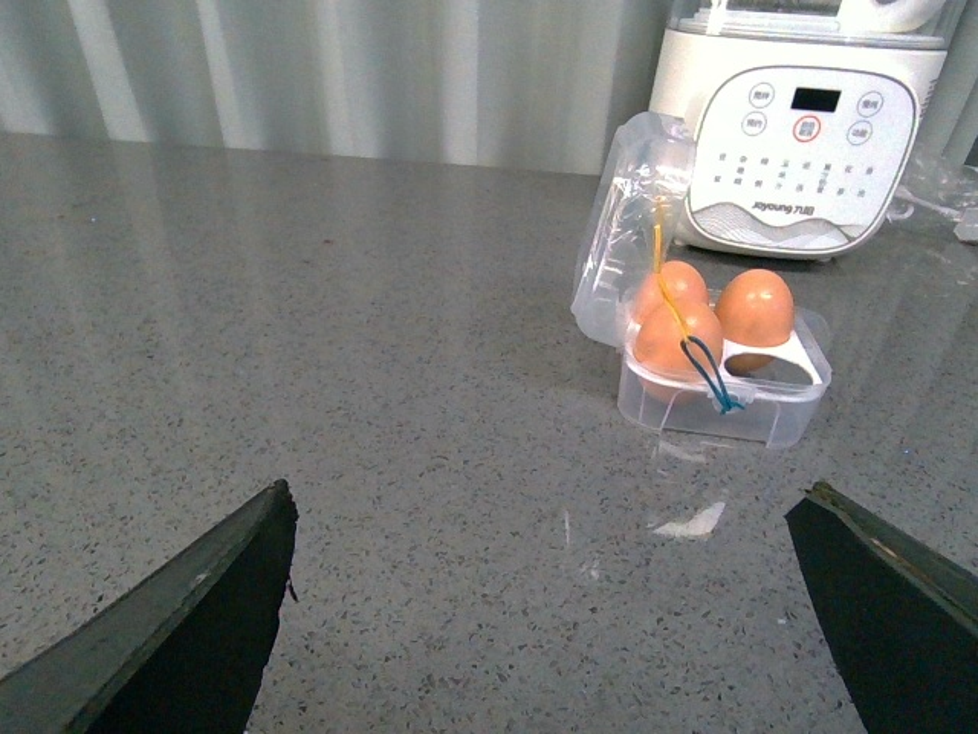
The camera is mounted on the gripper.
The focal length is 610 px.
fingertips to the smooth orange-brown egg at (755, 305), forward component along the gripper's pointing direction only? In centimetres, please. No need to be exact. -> 22
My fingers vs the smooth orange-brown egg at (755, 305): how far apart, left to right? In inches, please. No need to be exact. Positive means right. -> +5
